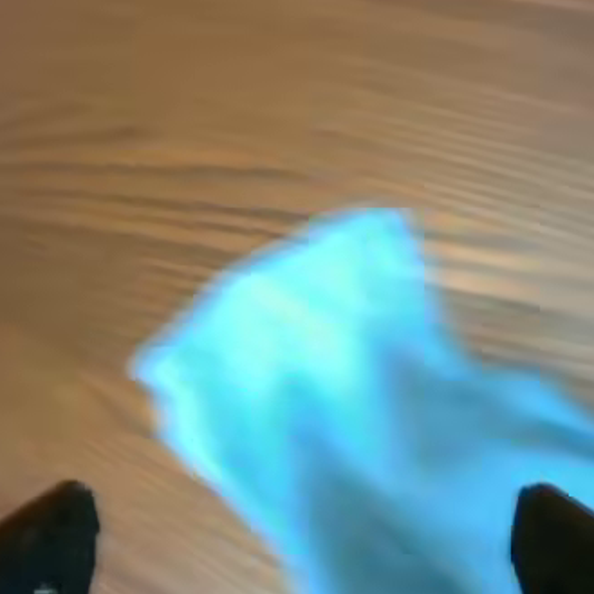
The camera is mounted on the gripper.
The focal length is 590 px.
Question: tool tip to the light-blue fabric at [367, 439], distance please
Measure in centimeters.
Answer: 14.5

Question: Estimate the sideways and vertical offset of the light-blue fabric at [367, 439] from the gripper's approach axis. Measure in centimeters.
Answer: right 2.5, down 7.8

